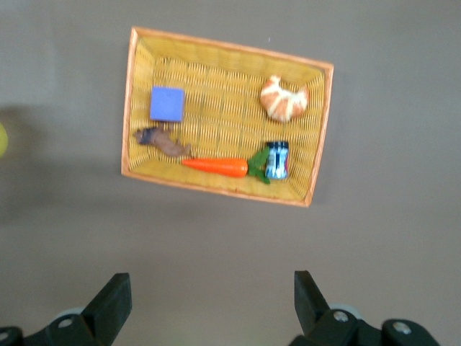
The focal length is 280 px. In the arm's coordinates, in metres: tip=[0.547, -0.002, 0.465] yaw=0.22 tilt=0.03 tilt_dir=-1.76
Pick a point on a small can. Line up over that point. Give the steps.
Small can: at (277, 160)
Where the gripper would land: (227, 172)
Offset right in the image ≈ 0.103 m
Offset up in the image ≈ 0.027 m
Image right, in the arm's axes = (cos(yaw), sin(yaw)) = (cos(0.22), sin(0.22)) = (0.976, 0.218)
Image up, in the arm's axes = (-sin(yaw), cos(yaw)) = (-0.218, 0.976)
Move = offset right × image right + offset up × image up = 0.103 × (0.976, 0.218) + 0.027 × (-0.218, 0.976) = (0.095, 0.049) m
Target = tip + move = (0.547, -0.002) + (0.095, 0.049) = (0.642, 0.047) m
Distance to move = √(0.095² + 0.049²) = 0.107 m
Lined up already (within 0.02 m)? 0.107 ≥ 0.02, so no
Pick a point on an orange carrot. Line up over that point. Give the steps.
Orange carrot: at (231, 167)
Where the gripper would land: (227, 172)
Offset right in the image ≈ 0.009 m
Offset up in the image ≈ 0.011 m
Image right, in the arm's axes = (cos(yaw), sin(yaw)) = (cos(0.22), sin(0.22)) = (0.976, 0.218)
Image up, in the arm's axes = (-sin(yaw), cos(yaw)) = (-0.218, 0.976)
Move = offset right × image right + offset up × image up = 0.009 × (0.976, 0.218) + 0.011 × (-0.218, 0.976) = (0.006, 0.013) m
Target = tip + move = (0.547, -0.002) + (0.006, 0.013) = (0.553, 0.011) m
Distance to move = √(0.006² + 0.013²) = 0.014 m
Lined up already (within 0.02 m)? 0.014 < 0.02, so yes
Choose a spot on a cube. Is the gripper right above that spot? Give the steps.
Cube: at (167, 100)
Where the gripper would land: (227, 172)
Offset right in the image ≈ -0.114 m
Offset up in the image ≈ 0.146 m
Image right, in the arm's axes = (cos(yaw), sin(yaw)) = (cos(0.22), sin(0.22)) = (0.976, 0.218)
Image up, in the arm's axes = (-sin(yaw), cos(yaw)) = (-0.218, 0.976)
Move = offset right × image right + offset up × image up = -0.114 × (0.976, 0.218) + 0.146 × (-0.218, 0.976) = (-0.143, 0.118) m
Target = tip + move = (0.547, -0.002) + (-0.143, 0.118) = (0.404, 0.116) m
Distance to move = √((-0.143)² + 0.118²) = 0.185 m
Lined up (within 0.02 m)? 0.185 ≥ 0.02, so no
